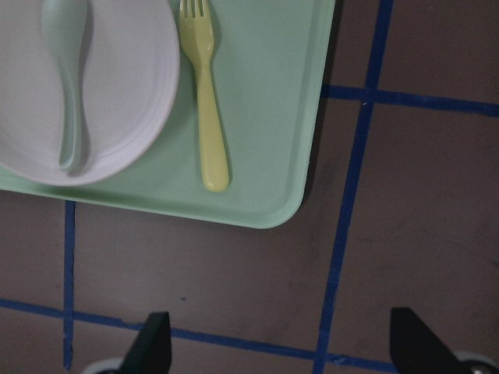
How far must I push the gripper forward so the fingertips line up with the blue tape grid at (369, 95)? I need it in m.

about 0.13 m

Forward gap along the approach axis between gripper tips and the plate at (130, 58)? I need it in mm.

about 143 mm

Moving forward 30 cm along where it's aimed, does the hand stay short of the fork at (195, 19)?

no

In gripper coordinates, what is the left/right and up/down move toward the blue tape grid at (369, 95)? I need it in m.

0.08 m to the right, then 0.12 m up

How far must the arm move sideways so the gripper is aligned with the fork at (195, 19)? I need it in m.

0.06 m to the left

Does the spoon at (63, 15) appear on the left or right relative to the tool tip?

left

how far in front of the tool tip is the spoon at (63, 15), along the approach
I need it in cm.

about 13 cm

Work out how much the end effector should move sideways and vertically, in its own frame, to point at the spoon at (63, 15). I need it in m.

0.15 m to the left, then 0.18 m up

